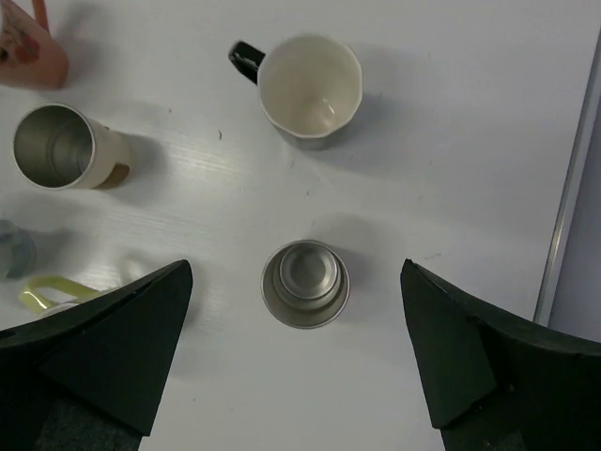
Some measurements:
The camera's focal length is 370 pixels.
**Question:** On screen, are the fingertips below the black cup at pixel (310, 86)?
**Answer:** yes

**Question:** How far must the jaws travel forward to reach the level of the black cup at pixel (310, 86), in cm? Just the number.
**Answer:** 24

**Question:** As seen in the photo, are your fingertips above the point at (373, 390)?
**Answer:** yes

